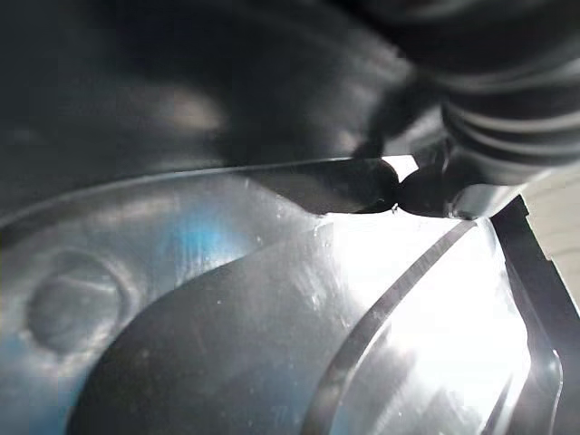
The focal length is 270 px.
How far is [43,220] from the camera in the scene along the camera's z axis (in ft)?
0.219

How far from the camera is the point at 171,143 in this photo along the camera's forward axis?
7.1 centimetres

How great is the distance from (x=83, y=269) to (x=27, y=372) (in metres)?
0.026

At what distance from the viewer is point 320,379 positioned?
10.1 cm

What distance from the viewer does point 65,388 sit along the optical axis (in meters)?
0.067

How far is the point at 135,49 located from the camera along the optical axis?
4.9 centimetres

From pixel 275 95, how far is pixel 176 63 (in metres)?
0.020

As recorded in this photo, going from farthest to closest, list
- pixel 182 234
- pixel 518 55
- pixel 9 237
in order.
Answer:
1. pixel 182 234
2. pixel 9 237
3. pixel 518 55

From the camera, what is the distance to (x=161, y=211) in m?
0.083

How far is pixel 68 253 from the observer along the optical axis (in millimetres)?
71

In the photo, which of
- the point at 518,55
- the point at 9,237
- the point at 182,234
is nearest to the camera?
the point at 518,55

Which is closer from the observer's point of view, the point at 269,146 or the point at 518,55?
the point at 518,55

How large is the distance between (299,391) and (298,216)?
62 millimetres

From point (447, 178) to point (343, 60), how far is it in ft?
0.150

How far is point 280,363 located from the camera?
0.096m

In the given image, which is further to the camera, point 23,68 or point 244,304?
point 244,304

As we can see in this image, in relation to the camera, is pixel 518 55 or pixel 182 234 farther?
pixel 182 234

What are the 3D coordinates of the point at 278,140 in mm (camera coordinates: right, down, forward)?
(-5, -24, 76)

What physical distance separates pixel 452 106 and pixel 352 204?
0.048 m

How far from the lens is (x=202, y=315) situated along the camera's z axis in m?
0.088

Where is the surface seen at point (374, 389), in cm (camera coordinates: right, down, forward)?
(3.0, 6.4, 10.8)

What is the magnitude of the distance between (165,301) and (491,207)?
3.85 inches

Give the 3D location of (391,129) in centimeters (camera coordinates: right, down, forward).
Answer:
(2.5, -2.5, 7.2)
